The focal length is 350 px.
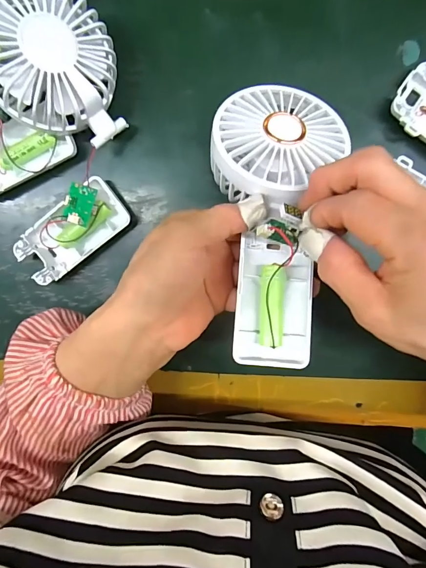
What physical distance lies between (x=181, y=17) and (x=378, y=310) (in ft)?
0.83

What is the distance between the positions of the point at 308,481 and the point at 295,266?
0.12m

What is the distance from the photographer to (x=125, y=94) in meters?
0.28

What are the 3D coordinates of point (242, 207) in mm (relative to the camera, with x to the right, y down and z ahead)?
(16, -43, 198)

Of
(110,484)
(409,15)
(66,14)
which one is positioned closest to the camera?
(110,484)

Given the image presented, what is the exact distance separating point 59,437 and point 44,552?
0.233ft

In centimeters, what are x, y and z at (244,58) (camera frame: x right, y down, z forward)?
(2.3, -17.1, 26.7)

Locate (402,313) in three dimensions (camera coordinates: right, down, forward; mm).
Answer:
(88, 13, 164)

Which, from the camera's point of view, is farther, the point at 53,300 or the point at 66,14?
the point at 53,300

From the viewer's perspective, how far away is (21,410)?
0.22 metres

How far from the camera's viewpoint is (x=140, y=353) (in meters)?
0.20

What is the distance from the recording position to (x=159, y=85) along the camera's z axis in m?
0.27

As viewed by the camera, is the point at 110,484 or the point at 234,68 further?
the point at 234,68

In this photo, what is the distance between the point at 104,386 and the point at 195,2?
27.9 cm

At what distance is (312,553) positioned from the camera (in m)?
0.17

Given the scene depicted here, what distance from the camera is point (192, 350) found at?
0.994 ft

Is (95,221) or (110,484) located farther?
(95,221)

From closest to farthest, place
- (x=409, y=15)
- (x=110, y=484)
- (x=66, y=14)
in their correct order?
(x=110, y=484) → (x=66, y=14) → (x=409, y=15)

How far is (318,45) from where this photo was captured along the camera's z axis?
264mm

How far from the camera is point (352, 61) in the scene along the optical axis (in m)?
0.27

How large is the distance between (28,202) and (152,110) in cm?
12.5

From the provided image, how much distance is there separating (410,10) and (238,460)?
1.077 ft

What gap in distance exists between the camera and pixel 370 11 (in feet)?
0.84
